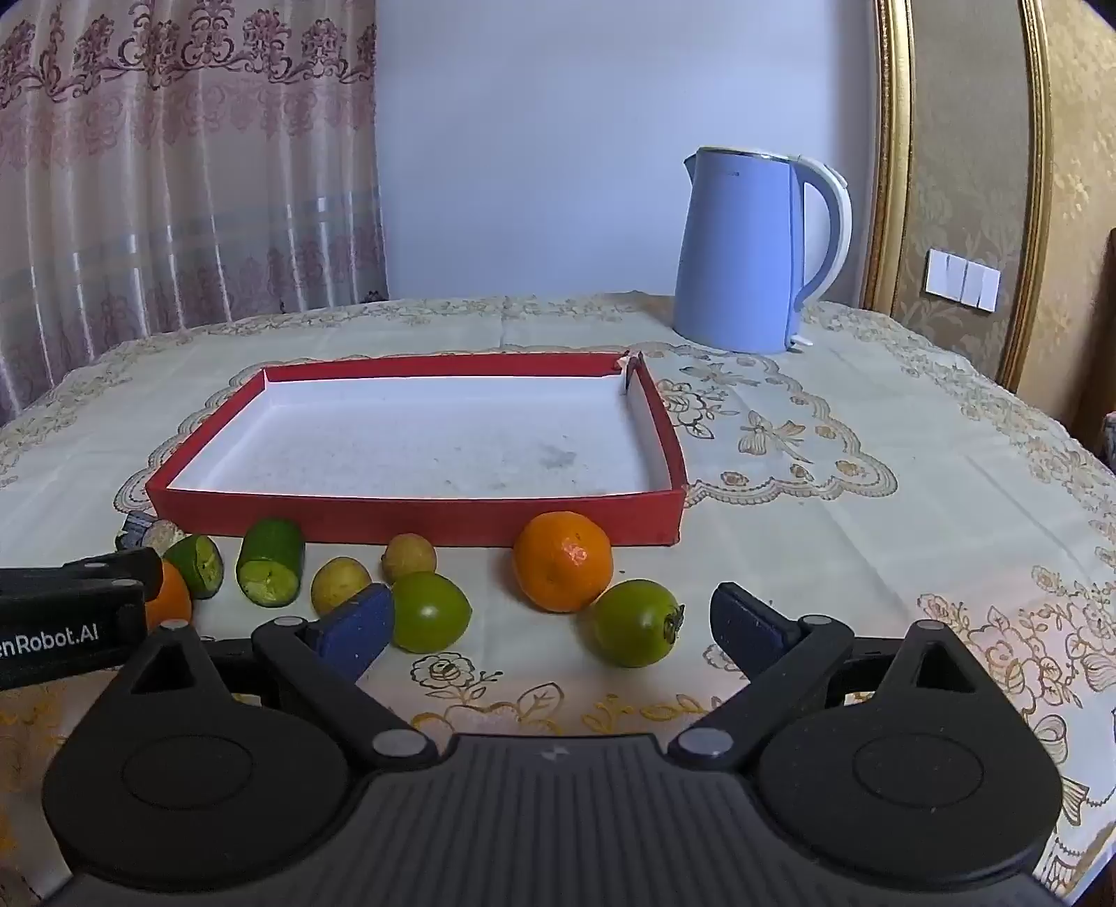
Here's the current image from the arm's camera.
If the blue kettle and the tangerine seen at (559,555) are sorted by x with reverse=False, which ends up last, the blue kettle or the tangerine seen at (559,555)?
the blue kettle

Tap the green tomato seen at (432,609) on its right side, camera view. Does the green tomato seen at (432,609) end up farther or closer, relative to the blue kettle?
farther

